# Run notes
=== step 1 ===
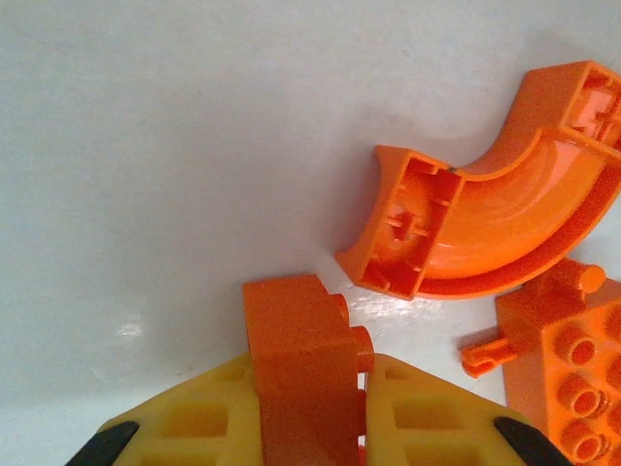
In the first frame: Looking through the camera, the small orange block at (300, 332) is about 7.3 cm away.
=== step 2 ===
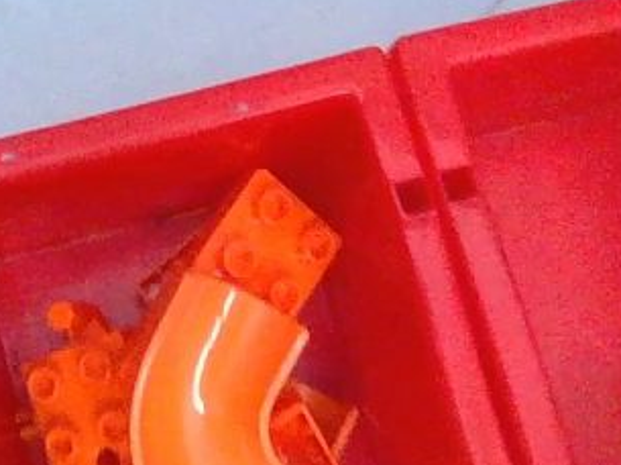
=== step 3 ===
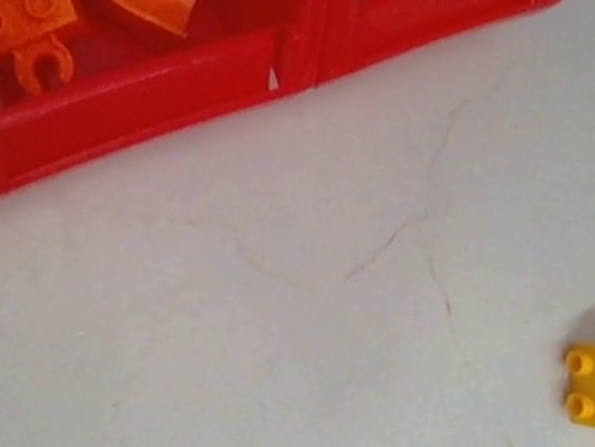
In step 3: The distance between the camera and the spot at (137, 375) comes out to 24.4 cm.
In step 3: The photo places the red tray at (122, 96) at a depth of 20.2 cm.
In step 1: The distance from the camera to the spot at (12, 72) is 7.9 cm.
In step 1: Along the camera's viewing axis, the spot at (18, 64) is 7.9 cm out.
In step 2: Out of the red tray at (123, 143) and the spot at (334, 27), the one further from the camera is the spot at (334, 27).
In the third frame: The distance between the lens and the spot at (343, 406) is 27.5 cm.
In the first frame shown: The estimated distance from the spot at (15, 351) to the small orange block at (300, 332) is 7.2 cm.
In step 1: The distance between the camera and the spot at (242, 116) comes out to 9.1 cm.
